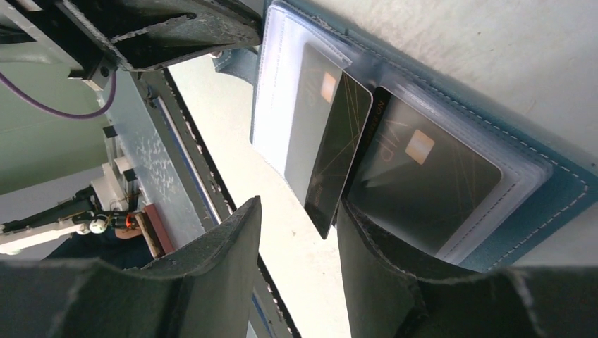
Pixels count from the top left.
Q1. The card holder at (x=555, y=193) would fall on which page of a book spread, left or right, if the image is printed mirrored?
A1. Left.

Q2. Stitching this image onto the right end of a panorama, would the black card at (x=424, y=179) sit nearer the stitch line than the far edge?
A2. No.

